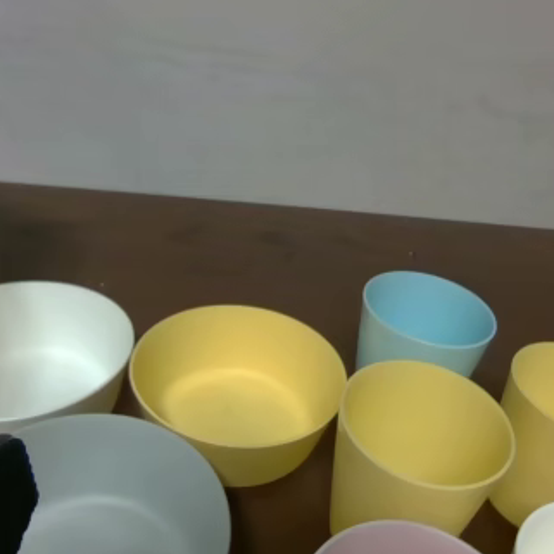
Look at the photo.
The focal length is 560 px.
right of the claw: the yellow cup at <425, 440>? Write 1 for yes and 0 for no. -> 1
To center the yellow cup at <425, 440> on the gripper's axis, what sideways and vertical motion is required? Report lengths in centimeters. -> right 6.6, down 11.8
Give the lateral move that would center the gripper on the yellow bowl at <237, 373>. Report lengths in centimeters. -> left 3.7
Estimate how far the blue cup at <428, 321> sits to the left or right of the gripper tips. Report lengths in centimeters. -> right 8.5
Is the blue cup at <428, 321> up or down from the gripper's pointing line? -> down
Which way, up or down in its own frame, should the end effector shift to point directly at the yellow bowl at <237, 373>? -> down
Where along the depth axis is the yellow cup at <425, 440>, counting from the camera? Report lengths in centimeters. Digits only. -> 28.2
